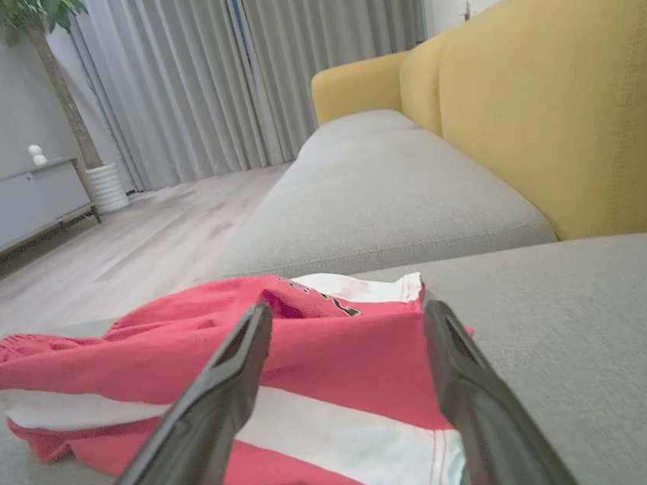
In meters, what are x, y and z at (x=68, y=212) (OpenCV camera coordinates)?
(-1.684, -0.194, 2.604)

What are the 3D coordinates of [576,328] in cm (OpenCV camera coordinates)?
(17.7, 5.9, 25.2)

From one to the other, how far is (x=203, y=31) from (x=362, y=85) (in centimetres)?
164.9

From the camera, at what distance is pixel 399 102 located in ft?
8.426

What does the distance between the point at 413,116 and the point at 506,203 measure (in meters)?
1.471

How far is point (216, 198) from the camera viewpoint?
2.851 m

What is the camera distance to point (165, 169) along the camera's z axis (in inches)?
150.32

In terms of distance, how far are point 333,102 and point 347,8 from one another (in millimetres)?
1079

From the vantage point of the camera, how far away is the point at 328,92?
2.653m

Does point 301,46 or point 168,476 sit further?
point 301,46

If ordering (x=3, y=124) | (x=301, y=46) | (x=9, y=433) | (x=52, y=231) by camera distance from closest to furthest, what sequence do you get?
(x=9, y=433) < (x=3, y=124) < (x=52, y=231) < (x=301, y=46)

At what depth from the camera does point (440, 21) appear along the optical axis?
8.440 ft

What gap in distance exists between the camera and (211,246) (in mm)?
1823

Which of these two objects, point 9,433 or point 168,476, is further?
point 9,433

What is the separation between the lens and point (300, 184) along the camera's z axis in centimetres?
91.2

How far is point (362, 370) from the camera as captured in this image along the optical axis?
0.200 m

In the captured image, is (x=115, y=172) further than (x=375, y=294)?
Yes

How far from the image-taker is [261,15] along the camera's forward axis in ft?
10.811

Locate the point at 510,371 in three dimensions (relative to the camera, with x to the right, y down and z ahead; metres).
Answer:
(0.118, 0.081, 0.227)

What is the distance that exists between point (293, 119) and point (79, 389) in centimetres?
354.8

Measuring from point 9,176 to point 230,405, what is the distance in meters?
2.787

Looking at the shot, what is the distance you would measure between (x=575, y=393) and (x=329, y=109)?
2.681m

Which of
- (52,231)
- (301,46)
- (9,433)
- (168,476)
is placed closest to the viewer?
(168,476)
